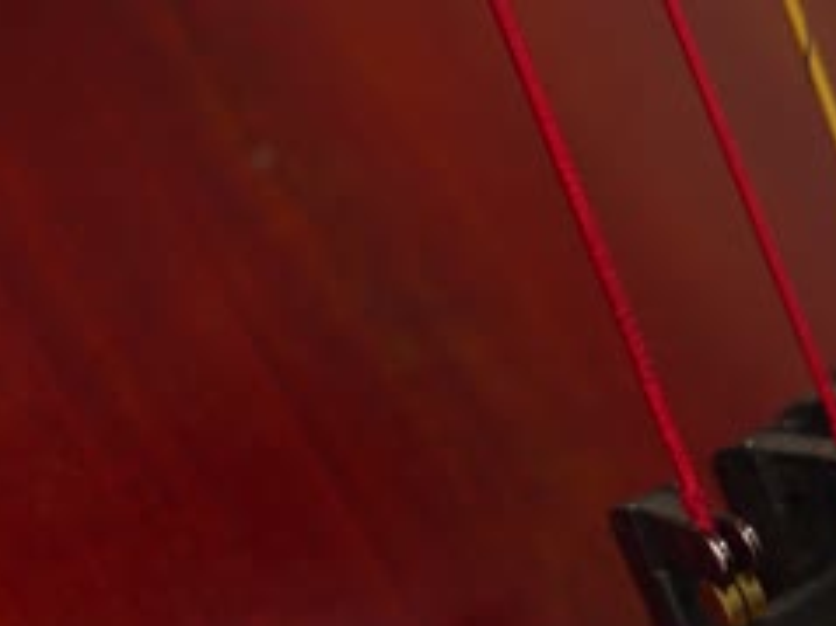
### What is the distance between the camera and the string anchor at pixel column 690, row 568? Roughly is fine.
213 millimetres

